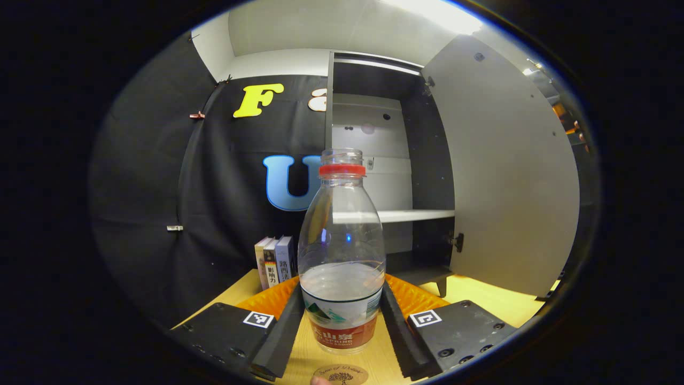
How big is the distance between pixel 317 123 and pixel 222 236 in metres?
0.826

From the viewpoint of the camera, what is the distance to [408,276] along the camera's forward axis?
38.8 cm

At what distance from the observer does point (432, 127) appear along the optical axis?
493 millimetres

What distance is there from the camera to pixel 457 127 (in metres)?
0.359

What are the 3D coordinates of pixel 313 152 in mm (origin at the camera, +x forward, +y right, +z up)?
(812, -134, 233)

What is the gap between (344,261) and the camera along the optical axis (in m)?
0.092

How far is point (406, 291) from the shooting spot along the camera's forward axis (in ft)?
0.323

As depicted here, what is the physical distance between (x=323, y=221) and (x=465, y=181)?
1.390 feet

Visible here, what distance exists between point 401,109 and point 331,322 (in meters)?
0.903

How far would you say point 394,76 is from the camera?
0.483m

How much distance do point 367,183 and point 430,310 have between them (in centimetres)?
60.1

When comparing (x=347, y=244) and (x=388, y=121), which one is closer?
(x=347, y=244)

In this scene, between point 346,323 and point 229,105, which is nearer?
point 346,323

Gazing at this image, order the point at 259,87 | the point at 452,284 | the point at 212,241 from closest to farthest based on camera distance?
the point at 452,284
the point at 212,241
the point at 259,87

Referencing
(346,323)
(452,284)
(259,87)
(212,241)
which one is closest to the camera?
(346,323)

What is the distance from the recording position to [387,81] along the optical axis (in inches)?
21.01

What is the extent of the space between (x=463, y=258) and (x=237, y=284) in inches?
31.32

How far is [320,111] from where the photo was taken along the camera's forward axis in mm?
855

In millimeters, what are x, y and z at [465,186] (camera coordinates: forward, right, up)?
(356, 321, 23)

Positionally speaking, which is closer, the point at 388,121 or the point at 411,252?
the point at 411,252

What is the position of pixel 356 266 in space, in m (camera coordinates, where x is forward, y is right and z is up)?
(0.092, 0.009, -0.048)

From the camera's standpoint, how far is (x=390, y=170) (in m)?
0.670

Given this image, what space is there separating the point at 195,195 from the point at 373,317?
3.155 ft
